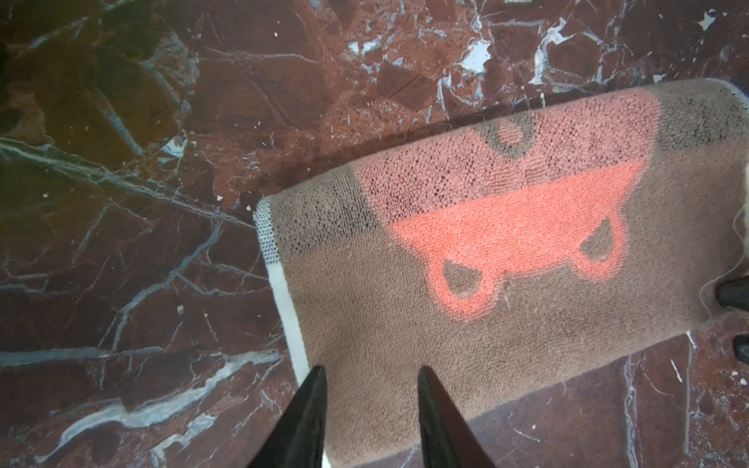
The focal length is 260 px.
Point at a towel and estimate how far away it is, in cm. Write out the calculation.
Pixel: (521, 246)
Edges: (476, 124), (577, 374)
Size in pixels = √((577 - 476)² + (374 - 124)²) = 270 px
Actual size ≈ 13.3 cm
Distance = focal length × actual size / size in pixels = 260 × 13.3 / 270 = 12.8 cm
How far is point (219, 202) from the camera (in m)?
0.140
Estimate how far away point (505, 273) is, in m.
0.137
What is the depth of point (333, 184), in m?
0.123
